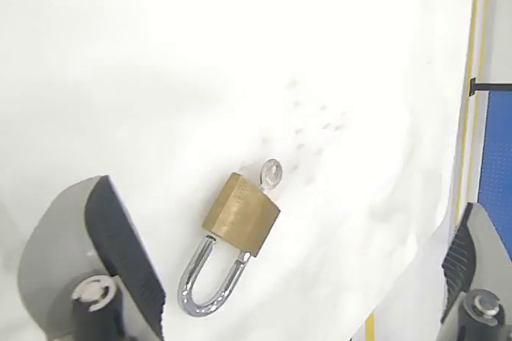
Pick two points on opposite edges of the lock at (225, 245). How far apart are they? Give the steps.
Physical size ≈ 9.9 cm
Endpoints: (190, 314), (271, 159)
Size in the image = sqrt((271 - 190)^2 + (314 - 159)^2) = 175 px
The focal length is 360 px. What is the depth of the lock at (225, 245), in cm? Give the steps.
Distance from the camera = focal length * physical size / size in the image = 360 * 9.9 / 175 = 20.4 cm
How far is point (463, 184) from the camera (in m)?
3.298
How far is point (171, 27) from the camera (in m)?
0.149
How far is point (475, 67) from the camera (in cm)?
289.1
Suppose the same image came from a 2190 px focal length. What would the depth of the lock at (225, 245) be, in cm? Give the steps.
Distance from the camera = focal length * physical size / size in the image = 2190 * 9.9 / 175 = 123.9 cm
